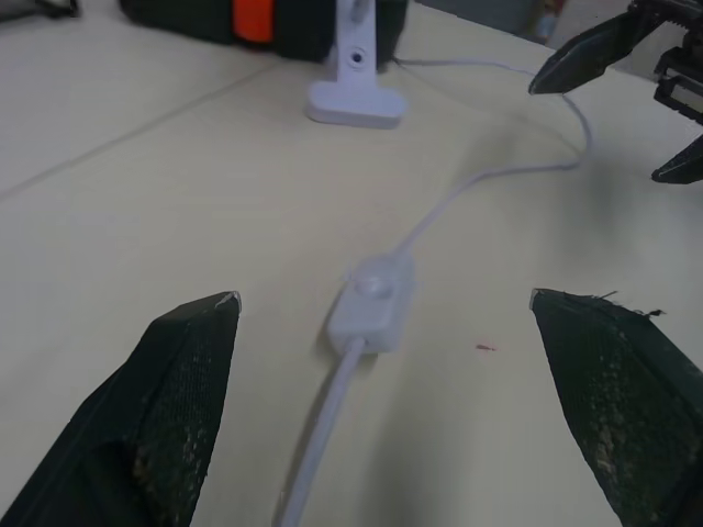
**Question:** I'm checking: the switch at <372, 309> further than 70 mm from the camera? Answer yes or no.
**Answer:** yes

**Question:** What's the distance from my viewpoint to the surface at <627, 367>?
**Answer:** 69 mm

**Question:** Do you think the surface at <221, 110> or the surface at <616, 453> is closer to the camera?
**Answer:** the surface at <616, 453>

**Question:** How far into the scene is the surface at <598, 395>, counting from the camera?
**Answer:** 76 mm

